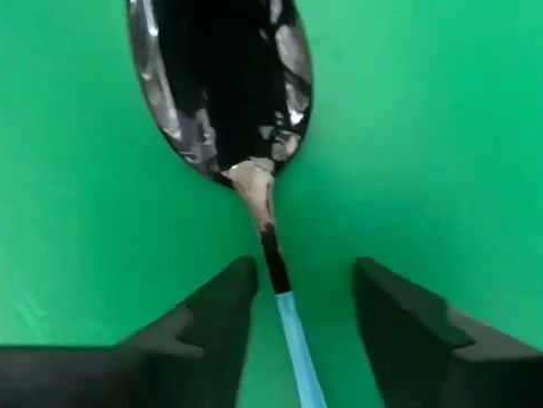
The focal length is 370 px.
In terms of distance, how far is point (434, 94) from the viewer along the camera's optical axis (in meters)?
0.096

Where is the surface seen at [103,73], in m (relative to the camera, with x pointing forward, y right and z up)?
(0.091, -0.042, 0.033)

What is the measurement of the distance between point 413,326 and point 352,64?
64 mm

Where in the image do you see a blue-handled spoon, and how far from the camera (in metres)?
[242,135], 0.087 metres

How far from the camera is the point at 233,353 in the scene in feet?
0.256

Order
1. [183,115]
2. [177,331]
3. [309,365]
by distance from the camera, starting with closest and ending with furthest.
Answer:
[177,331] < [183,115] < [309,365]

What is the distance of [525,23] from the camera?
9.4 cm

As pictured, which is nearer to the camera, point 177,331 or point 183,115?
point 177,331

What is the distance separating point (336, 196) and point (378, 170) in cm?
1.3

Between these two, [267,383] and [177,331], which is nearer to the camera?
[177,331]

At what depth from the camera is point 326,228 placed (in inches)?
3.92

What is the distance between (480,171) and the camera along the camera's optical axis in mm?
99

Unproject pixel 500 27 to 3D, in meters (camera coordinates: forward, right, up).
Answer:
(0.094, 0.059, 0.045)

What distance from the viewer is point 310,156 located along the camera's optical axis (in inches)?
3.81

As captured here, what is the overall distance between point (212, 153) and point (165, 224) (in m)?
0.025

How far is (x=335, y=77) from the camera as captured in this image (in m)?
0.094

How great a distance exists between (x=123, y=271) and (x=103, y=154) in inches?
1.25

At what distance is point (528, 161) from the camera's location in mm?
99
